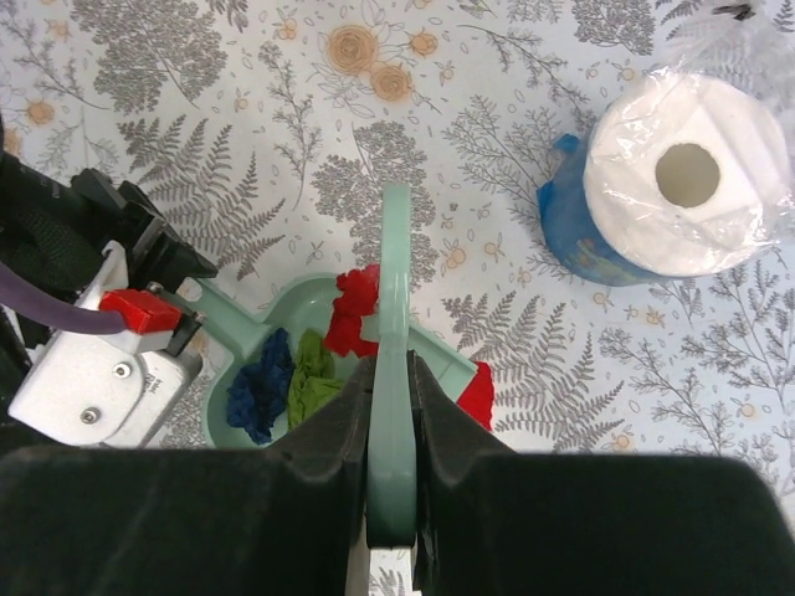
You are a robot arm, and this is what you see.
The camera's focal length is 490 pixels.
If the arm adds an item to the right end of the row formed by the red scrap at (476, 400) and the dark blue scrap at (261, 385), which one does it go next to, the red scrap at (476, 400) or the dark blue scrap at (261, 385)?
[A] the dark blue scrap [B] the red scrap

B

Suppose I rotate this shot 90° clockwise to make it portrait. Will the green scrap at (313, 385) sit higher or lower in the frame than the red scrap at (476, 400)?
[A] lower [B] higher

B

